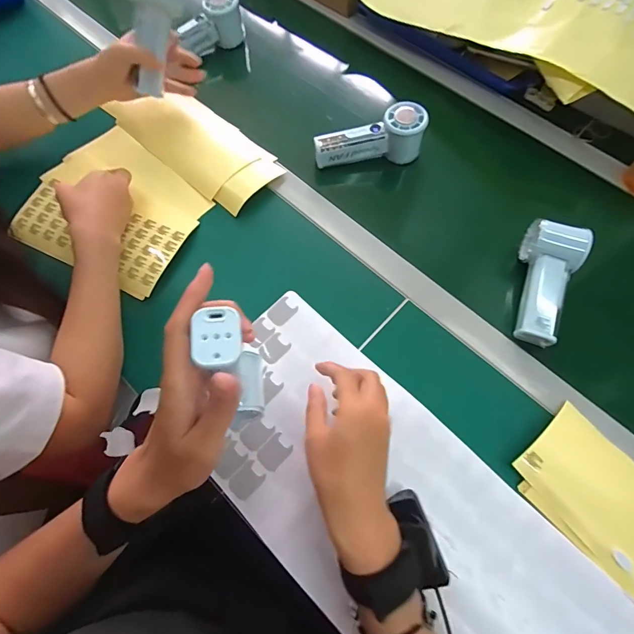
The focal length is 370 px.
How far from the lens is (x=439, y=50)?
604mm

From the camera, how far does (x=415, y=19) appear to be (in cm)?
54.8

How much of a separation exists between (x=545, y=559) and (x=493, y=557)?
46mm

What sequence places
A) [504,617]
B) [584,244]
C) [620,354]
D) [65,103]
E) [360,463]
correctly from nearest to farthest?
[360,463] < [504,617] < [584,244] < [65,103] < [620,354]

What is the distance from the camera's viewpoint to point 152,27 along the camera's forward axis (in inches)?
17.91

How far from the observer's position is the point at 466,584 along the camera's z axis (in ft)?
1.101

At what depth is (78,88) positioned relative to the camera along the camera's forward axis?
478 millimetres

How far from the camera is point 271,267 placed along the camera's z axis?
532 mm

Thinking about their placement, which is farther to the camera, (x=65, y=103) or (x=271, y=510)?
(x=65, y=103)

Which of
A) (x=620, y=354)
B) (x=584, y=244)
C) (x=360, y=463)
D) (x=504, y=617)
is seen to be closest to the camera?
(x=360, y=463)

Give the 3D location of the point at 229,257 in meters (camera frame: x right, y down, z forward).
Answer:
(-0.121, -0.082, 0.506)

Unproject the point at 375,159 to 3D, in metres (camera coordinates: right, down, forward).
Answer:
(0.087, -0.234, 0.543)

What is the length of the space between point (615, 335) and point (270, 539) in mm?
723

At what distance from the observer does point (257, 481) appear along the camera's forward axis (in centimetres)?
36.2

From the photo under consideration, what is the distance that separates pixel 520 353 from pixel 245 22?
2.238ft

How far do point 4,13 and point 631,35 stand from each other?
0.986m

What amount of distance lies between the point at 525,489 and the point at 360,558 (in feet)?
0.668

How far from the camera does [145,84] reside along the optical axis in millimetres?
497

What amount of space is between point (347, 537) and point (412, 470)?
0.122 meters

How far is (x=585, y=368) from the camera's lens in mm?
737

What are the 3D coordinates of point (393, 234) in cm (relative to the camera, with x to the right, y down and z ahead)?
(17.5, -19.1, 84.1)

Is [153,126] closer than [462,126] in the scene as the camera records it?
Yes

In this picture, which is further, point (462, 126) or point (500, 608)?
point (462, 126)
